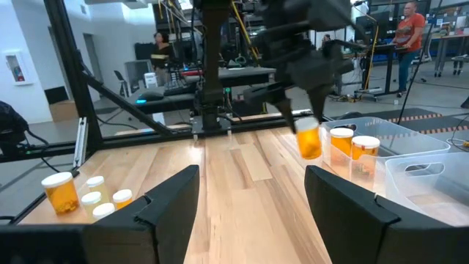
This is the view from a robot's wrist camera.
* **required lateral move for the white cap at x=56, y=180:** left
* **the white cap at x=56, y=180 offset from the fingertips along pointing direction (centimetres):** 25.8
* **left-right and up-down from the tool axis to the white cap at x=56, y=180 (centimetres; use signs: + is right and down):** -32.3, 16.5
